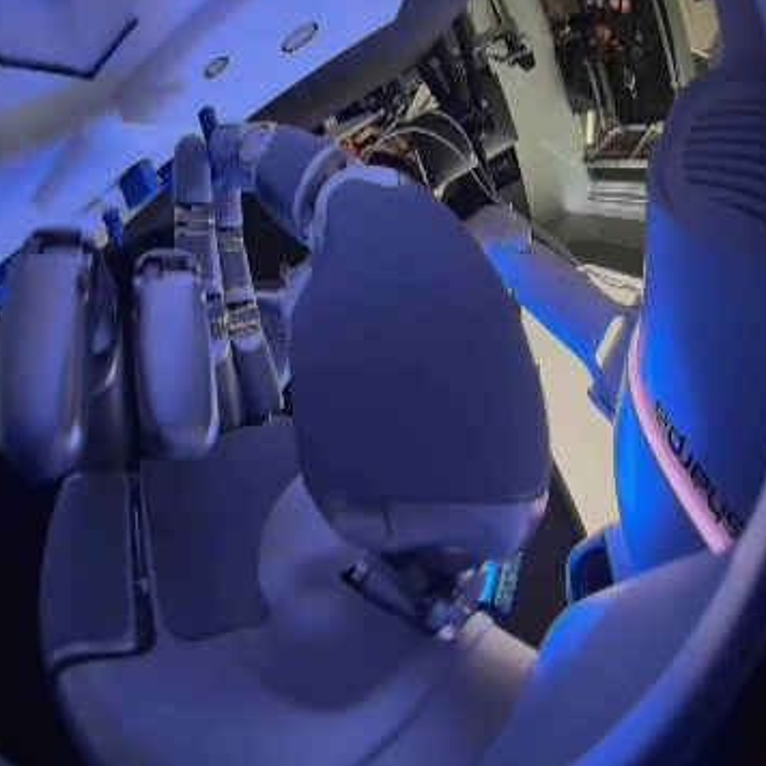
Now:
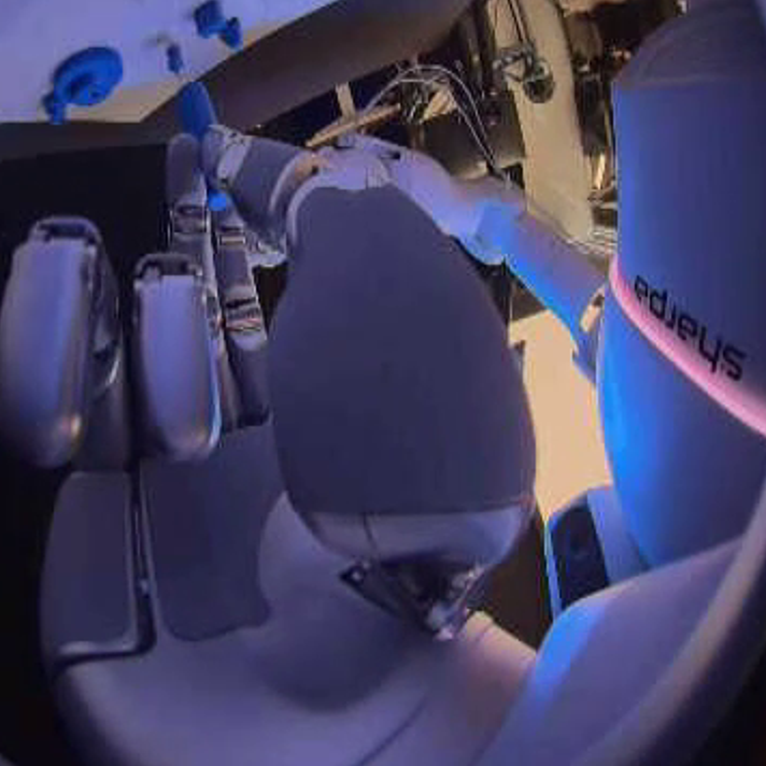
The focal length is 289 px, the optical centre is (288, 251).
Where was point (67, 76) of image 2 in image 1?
[3, 287]
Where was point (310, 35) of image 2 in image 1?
[275, 114]
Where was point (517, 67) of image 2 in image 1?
[497, 47]
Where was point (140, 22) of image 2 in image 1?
[61, 214]
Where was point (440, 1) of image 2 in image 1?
[420, 32]
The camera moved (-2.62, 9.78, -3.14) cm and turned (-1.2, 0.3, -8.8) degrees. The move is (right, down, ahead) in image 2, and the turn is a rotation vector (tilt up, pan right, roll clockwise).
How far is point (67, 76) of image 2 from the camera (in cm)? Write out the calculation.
In image 1: (3, 287)
Lens distortion: too large to triangulate
Estimated depth ≈ 17.4 cm
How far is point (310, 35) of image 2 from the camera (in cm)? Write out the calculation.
In image 1: (275, 114)
Lens distortion: too large to triangulate
Estimated depth ≈ 34.4 cm
